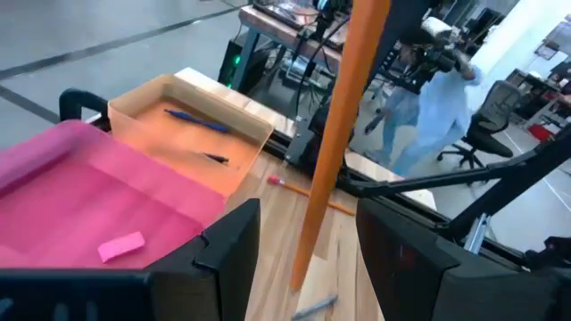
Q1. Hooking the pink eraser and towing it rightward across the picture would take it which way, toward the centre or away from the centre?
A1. toward the centre

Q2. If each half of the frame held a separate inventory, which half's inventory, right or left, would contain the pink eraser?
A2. left

